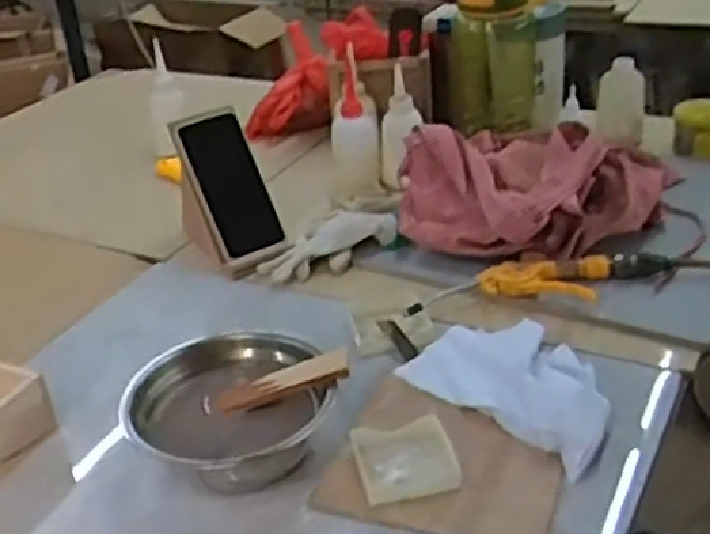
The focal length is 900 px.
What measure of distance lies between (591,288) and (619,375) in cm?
11.7

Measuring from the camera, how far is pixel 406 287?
0.962 m

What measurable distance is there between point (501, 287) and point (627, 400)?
198 millimetres

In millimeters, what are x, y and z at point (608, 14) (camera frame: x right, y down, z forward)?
(556, -554, 1989)

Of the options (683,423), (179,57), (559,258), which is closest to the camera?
(559,258)

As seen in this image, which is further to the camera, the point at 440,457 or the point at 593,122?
the point at 593,122

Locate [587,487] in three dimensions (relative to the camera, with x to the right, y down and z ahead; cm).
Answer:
(18.2, 17.3, 70.6)

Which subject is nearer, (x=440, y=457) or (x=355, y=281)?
(x=440, y=457)

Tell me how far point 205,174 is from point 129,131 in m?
0.403

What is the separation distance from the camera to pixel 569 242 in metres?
0.971

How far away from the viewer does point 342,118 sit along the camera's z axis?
3.884 feet

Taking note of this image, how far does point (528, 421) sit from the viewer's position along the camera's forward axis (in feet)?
2.423

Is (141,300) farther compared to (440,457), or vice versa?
(141,300)

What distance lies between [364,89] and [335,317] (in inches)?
16.01

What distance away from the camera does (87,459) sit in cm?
79.6

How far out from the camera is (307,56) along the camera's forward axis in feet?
4.653

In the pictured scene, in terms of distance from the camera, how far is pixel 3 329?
3.220 ft

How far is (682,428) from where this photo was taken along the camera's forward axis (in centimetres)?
183.0

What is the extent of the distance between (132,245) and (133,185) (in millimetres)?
165

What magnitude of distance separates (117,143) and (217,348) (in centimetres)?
73.2

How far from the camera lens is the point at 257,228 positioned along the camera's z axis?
105.9 centimetres

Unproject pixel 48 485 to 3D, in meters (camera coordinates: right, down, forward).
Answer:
(-0.263, 0.187, 0.760)

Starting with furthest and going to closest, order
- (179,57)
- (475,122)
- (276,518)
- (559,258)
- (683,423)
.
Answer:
(179,57)
(683,423)
(475,122)
(559,258)
(276,518)
